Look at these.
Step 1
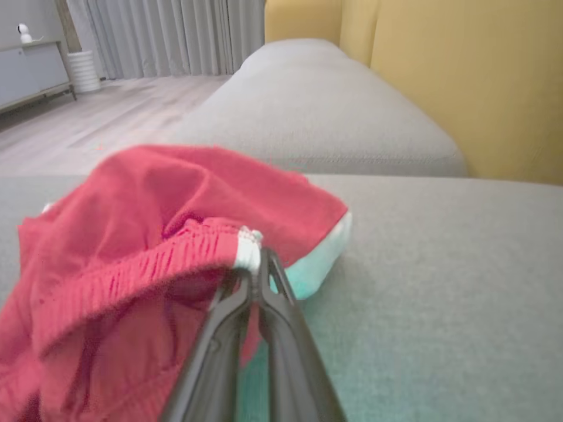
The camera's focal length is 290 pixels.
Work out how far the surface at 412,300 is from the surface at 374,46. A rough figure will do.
1398mm

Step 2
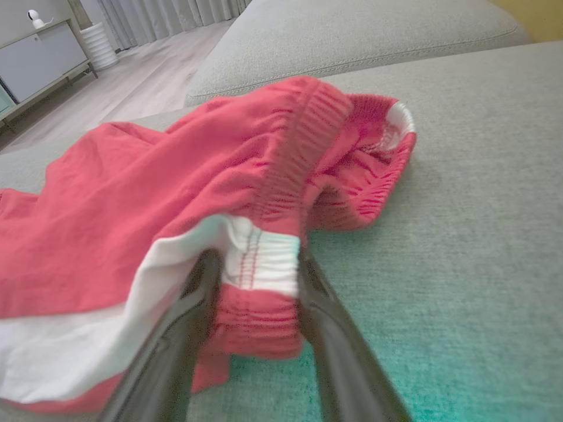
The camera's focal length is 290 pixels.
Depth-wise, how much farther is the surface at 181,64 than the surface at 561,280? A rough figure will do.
2055mm

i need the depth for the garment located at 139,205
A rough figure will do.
117mm

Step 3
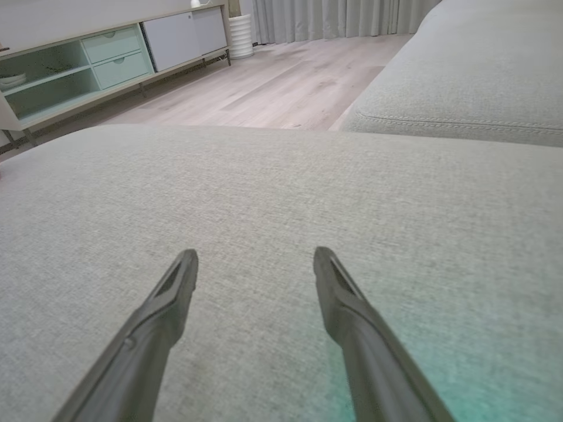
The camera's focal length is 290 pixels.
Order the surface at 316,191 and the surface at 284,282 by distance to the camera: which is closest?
the surface at 284,282

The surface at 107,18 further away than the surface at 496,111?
yes

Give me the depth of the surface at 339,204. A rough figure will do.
167mm

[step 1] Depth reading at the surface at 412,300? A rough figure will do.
176mm

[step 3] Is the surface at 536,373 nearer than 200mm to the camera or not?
yes

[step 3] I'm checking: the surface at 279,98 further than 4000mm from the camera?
no

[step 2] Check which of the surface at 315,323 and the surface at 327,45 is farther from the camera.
the surface at 327,45

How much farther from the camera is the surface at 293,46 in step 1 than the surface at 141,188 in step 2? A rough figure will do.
1651mm

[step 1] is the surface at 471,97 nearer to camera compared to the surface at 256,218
no

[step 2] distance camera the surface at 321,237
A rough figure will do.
135mm

